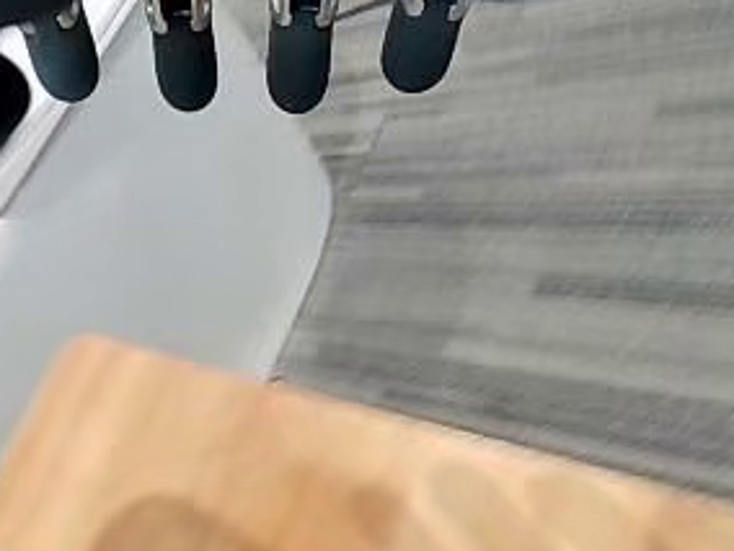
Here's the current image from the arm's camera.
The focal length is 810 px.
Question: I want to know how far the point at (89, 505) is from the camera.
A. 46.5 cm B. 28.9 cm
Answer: B

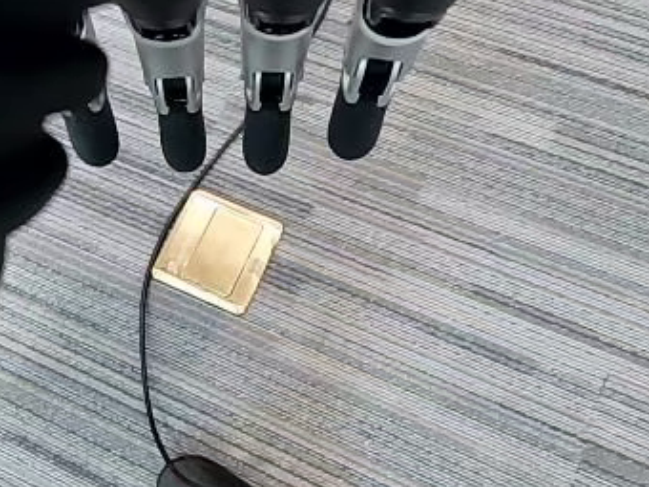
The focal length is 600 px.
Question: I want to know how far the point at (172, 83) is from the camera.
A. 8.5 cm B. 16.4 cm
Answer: B

